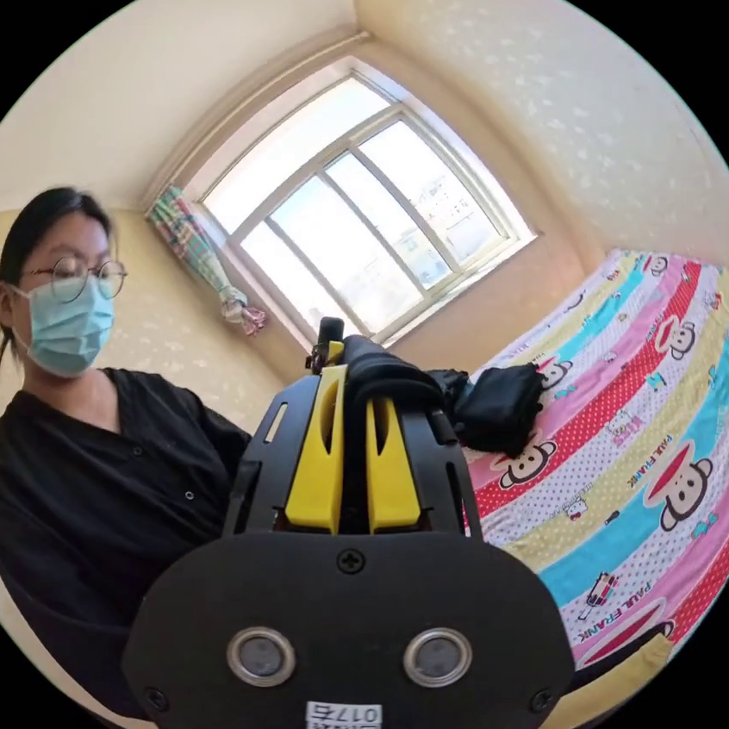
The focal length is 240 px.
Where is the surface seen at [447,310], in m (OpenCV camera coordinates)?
(0.593, -0.384, 1.645)

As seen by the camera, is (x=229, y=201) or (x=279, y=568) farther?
(x=229, y=201)

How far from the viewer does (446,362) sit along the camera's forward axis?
173.5cm

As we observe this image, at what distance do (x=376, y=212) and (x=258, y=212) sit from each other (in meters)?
1.031

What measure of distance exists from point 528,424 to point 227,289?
2.070 metres

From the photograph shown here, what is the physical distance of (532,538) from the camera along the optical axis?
44.6cm

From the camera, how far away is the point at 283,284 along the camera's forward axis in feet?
6.174

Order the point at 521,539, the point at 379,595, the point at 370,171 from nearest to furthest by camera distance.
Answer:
1. the point at 379,595
2. the point at 521,539
3. the point at 370,171

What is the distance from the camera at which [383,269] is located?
177.6 cm

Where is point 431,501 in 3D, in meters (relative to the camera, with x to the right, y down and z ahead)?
(0.020, 0.039, 0.061)

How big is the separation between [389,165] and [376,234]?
24.18 inches

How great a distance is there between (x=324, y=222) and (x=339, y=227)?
0.438ft

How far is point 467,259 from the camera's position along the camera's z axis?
5.517ft

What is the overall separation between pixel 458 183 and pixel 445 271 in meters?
0.753

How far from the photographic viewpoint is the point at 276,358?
188.9 cm

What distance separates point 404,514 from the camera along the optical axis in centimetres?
5.9

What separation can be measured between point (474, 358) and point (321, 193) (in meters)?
1.759

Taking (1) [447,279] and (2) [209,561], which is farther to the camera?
(1) [447,279]

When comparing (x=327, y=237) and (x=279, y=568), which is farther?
(x=327, y=237)

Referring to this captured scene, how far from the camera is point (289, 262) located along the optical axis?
1.839 meters

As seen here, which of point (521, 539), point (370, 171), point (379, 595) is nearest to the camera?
point (379, 595)

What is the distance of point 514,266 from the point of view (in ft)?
4.810

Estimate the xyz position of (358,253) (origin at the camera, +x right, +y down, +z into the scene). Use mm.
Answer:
(-42, -859, 1768)
